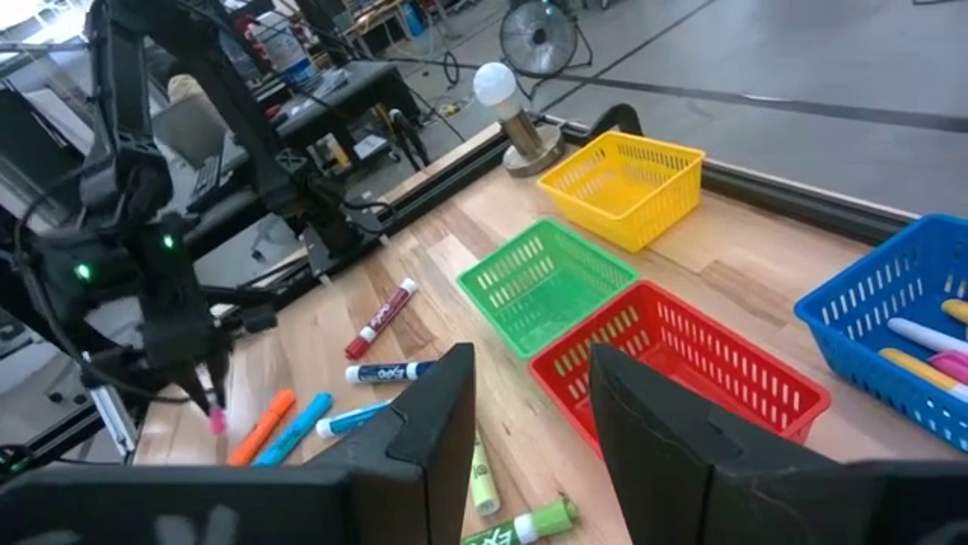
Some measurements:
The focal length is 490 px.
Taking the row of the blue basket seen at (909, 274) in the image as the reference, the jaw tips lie below it.
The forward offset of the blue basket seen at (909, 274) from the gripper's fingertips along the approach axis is 19.2 cm.
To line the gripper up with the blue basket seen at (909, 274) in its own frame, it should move 25.7 cm right and 5.2 cm down.
